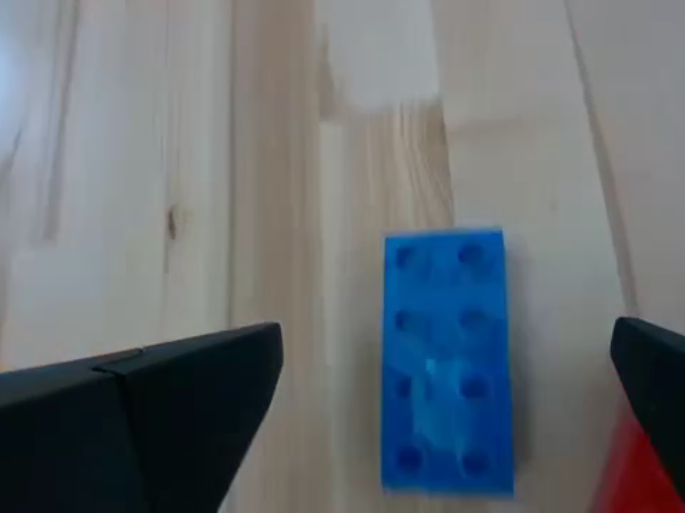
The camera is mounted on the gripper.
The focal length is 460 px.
If I want to set a napkin beside the red block at [641, 463] on the side away from the blue block at [444, 355], which side of the red block at [641, 463] is that in the image, left or right? Answer: right
After a horizontal flip of the image, would the red block at [641, 463] sit on the right side of the blue block at [444, 355]? Answer: no
